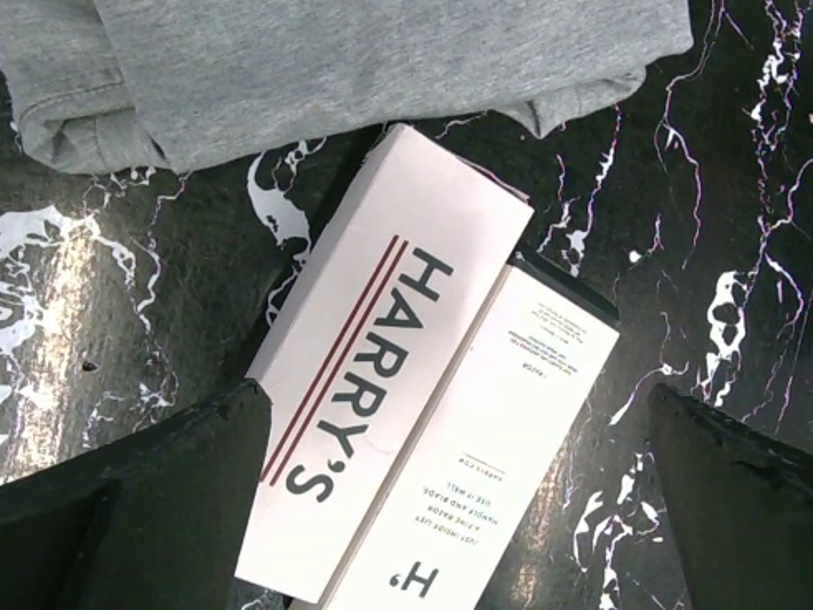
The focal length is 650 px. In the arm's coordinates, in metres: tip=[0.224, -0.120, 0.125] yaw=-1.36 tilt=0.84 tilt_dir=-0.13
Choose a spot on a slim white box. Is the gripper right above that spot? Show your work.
Slim white box: at (419, 241)
Going straight down, the gripper lands at: (382, 352)
Offset right in the image ≈ 0.013 m
Offset up in the image ≈ 0.039 m
Image right, in the arm's axes = (cos(yaw), sin(yaw)) = (cos(-1.36), sin(-1.36)) = (0.209, -0.978)
Image up, in the arm's axes = (-sin(yaw), cos(yaw)) = (0.978, 0.209)
Move = offset right * image right + offset up * image up = 0.013 * (0.209, -0.978) + 0.039 * (0.978, 0.209) = (0.041, -0.005) m
Target = tip + move = (0.224, -0.120) + (0.041, -0.005) = (0.265, -0.125) m
Length of the move = sqrt(0.041^2 + (-0.005)^2) = 0.041 m
Lined up (within 0.02 m)? 0.041 >= 0.02, so no
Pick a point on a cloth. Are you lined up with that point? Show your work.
Cloth: at (187, 42)
Going straight down, the gripper lands at: (382, 352)
Offset right in the image ≈ -0.062 m
Offset up in the image ≈ 0.099 m
Image right, in the arm's axes = (cos(yaw), sin(yaw)) = (cos(-1.36), sin(-1.36)) = (0.209, -0.978)
Image up, in the arm's axes = (-sin(yaw), cos(yaw)) = (0.978, 0.209)
Move = offset right * image right + offset up * image up = -0.062 * (0.209, -0.978) + 0.099 * (0.978, 0.209) = (0.084, 0.081) m
Target = tip + move = (0.224, -0.120) + (0.084, 0.081) = (0.308, -0.039) m
Length of the move = sqrt(0.084^2 + 0.081^2) = 0.117 m
Lined up (within 0.02 m)? 0.117 >= 0.02, so no
